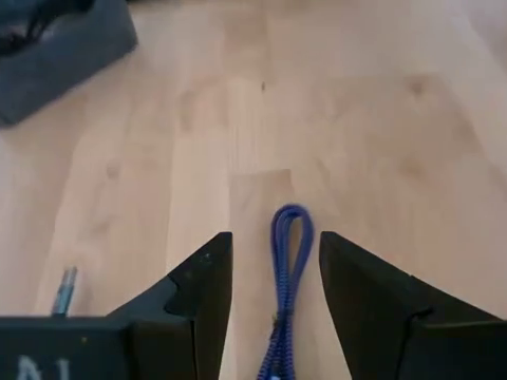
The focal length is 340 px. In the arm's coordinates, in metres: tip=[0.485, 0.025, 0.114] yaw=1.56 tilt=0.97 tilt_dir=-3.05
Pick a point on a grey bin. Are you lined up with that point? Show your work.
Grey bin: pixel (3, 90)
Spot straight below the gripper: (291, 333)
Gap right in the image ≈ -0.243 m
Gap up in the image ≈ 0.207 m
Image right, in the arm's axes = (cos(yaw), sin(yaw)) = (cos(1.56), sin(1.56)) = (0.011, 1.000)
Image up, in the arm's axes = (-sin(yaw), cos(yaw)) = (-1.000, 0.011)
Move = gap right × image right + gap up × image up = -0.243 × (0.011, 1.000) + 0.207 × (-1.000, 0.011) = (-0.210, -0.241) m
New position = tip + move = (0.485, 0.025) + (-0.210, -0.241) = (0.275, -0.216) m
Length of the move = √((-0.210)² + (-0.241)²) = 0.320 m
Lined up (within 0.02 m)? 0.320 ≥ 0.02, so no
